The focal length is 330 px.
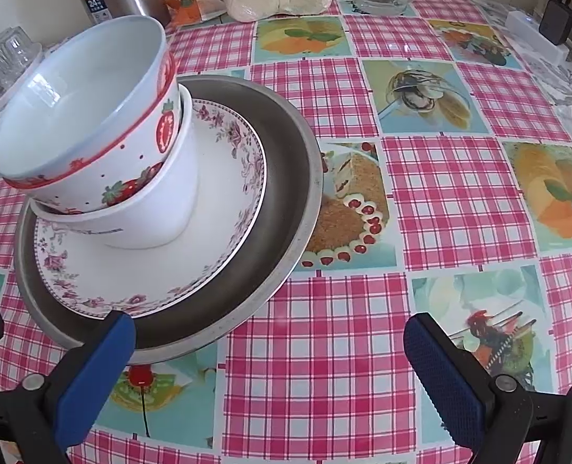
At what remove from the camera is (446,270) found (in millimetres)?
212

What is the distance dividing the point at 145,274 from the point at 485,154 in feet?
0.97

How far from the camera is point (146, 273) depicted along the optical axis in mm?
192

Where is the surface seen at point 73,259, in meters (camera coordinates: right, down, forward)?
(-0.153, 0.022, 0.197)

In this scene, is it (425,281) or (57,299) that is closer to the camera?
(57,299)

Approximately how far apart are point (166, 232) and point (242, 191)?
0.06 metres

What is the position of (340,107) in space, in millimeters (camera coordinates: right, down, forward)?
(53, -119, 290)

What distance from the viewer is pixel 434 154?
0.839 ft

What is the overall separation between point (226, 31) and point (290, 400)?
43.2 cm

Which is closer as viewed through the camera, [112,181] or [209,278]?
[112,181]

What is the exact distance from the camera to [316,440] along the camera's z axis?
0.17 meters

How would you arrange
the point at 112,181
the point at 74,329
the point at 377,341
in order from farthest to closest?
the point at 377,341 > the point at 74,329 > the point at 112,181

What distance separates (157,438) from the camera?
0.568 feet

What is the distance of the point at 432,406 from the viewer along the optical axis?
170mm

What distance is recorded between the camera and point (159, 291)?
0.18 metres

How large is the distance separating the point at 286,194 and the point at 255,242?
35 mm

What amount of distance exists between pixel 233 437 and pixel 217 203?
15.6 cm

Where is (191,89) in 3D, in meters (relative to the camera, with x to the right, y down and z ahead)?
(-0.079, -0.122, 0.249)

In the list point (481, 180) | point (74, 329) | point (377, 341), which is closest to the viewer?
point (74, 329)

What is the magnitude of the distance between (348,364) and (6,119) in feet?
0.85

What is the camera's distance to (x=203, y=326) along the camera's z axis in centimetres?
15.2

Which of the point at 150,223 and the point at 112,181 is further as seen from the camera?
the point at 150,223

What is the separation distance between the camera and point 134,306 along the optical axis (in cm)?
16.8
